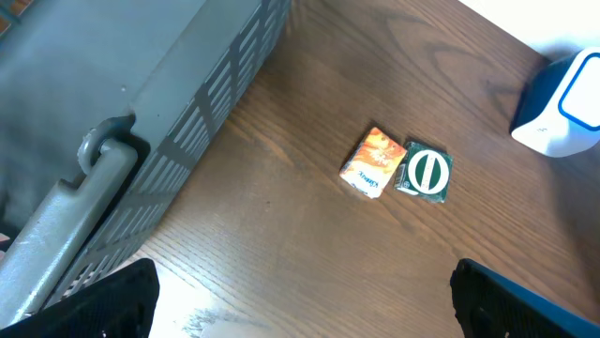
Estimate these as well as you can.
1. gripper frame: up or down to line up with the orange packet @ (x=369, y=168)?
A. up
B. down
B
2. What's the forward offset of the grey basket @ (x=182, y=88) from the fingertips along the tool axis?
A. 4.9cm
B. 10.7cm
B
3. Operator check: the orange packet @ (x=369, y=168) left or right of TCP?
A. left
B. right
B
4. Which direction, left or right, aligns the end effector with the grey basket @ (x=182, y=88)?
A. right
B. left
B
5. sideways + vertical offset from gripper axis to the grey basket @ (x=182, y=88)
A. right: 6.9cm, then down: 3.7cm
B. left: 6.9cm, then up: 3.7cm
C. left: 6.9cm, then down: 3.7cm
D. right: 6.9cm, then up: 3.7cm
B
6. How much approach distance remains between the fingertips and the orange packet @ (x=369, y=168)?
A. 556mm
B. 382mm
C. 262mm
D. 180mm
C
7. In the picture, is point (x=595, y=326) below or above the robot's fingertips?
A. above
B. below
B
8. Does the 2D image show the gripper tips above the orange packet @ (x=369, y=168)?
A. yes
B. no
B
